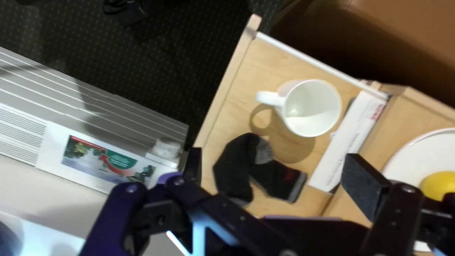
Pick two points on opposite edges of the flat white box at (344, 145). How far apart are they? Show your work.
Actual size ≈ 20.7 cm
Endpoints: (319, 189), (373, 96)
Size in the image = √((373 − 319)² + (189 − 96)²) = 108 px
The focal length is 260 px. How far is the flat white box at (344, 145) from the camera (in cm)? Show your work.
Distance from the camera = focal length × actual size / size in the image = 260 × 20.7 / 108 = 49.8 cm
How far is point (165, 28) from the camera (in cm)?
113.1
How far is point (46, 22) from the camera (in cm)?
110.2
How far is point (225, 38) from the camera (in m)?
1.147
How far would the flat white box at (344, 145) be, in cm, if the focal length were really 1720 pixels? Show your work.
Distance from the camera = focal length × actual size / size in the image = 1720 × 20.7 / 108 = 329.7 cm
